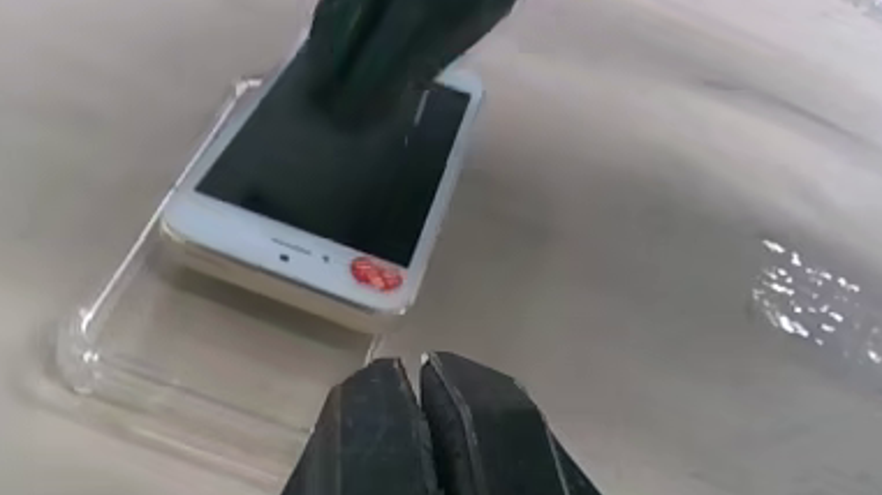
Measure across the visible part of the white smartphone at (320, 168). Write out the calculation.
Actual span ≈ 5.8 cm
Opposite edges: (216, 131), (445, 212)
Apparent span = √((445 - 216)² + (212 - 131)²) = 243 px
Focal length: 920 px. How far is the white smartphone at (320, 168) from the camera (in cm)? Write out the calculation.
Depth = focal length × actual span / apparent span = 920 × 5.8 / 243 = 22.0 cm
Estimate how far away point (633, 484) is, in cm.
19.0
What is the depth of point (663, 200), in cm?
28.1
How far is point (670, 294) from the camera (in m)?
0.243
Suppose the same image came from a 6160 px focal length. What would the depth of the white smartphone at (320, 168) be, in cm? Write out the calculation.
Depth = focal length × actual span / apparent span = 6160 × 5.8 / 243 = 147.0 cm
